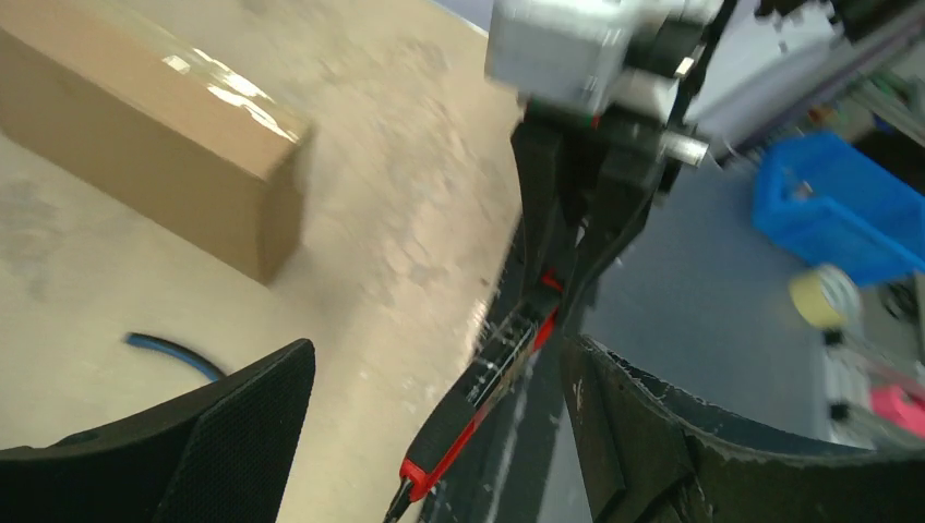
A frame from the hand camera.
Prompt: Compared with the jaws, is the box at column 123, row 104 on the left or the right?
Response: Left.

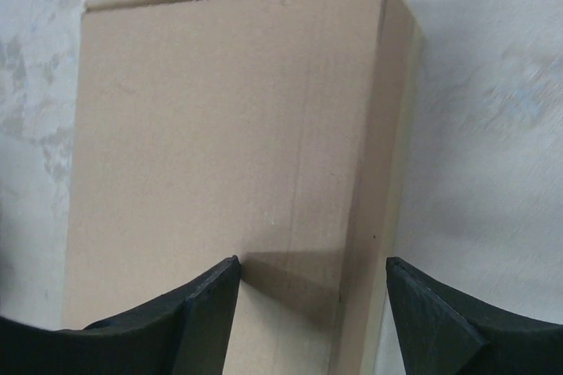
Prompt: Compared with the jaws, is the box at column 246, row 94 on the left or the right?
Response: Left.

